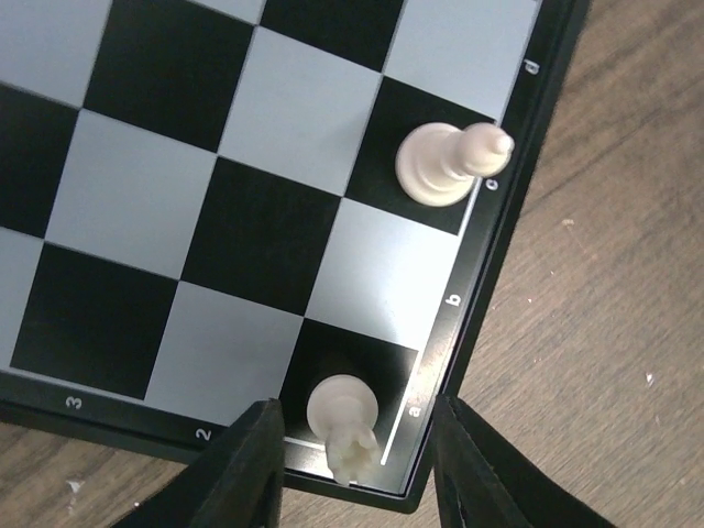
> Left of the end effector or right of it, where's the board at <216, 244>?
left
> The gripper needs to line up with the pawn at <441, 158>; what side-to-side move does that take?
0.7 in to the right
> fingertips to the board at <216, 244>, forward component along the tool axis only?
1.0 in
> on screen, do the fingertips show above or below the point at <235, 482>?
above
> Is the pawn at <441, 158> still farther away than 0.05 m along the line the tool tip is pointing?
no
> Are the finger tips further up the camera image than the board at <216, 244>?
no
